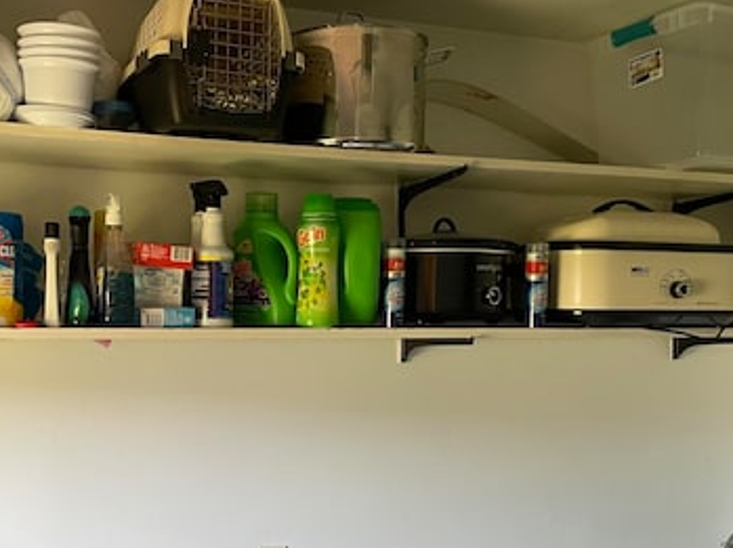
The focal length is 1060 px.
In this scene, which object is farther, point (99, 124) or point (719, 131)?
point (719, 131)

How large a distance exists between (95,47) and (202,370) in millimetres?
660

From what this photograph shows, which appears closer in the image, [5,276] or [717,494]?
[5,276]

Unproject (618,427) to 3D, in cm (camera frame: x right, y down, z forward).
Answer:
(58, 36, 247)

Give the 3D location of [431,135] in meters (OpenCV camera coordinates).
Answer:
(0.14, -0.29, 2.31)

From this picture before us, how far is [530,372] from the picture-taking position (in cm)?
239

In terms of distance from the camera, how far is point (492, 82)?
2.39 meters

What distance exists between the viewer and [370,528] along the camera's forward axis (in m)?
2.20

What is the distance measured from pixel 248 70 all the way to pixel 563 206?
3.13 feet

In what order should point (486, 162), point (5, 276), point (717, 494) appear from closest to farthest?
1. point (5, 276)
2. point (486, 162)
3. point (717, 494)

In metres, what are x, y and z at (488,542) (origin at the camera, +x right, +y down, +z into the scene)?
(0.27, 0.59, 2.31)

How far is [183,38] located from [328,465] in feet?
3.01

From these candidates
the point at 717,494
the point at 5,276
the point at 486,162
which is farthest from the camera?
the point at 717,494

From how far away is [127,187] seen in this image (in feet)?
6.64

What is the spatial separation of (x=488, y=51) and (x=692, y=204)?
1.95 feet

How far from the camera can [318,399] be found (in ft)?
7.13

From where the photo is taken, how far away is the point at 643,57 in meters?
2.25

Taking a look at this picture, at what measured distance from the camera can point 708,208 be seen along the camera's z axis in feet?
8.49

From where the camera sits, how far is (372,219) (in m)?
2.01

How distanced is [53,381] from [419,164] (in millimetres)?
789

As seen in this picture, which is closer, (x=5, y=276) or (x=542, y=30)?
(x=5, y=276)

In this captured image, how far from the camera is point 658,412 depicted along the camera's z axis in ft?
8.26

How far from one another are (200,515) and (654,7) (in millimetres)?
1377
